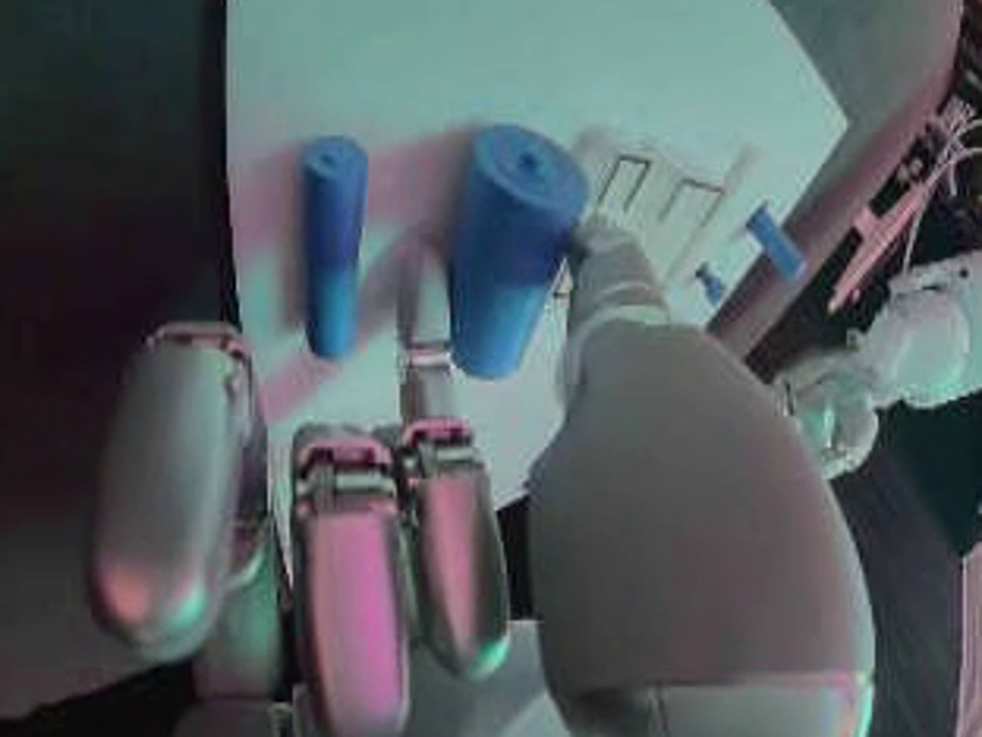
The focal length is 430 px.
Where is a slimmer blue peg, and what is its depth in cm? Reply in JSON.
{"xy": [332, 244], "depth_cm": 8.9}
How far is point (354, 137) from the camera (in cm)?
9.1
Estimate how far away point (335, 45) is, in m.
0.074
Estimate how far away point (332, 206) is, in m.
0.083
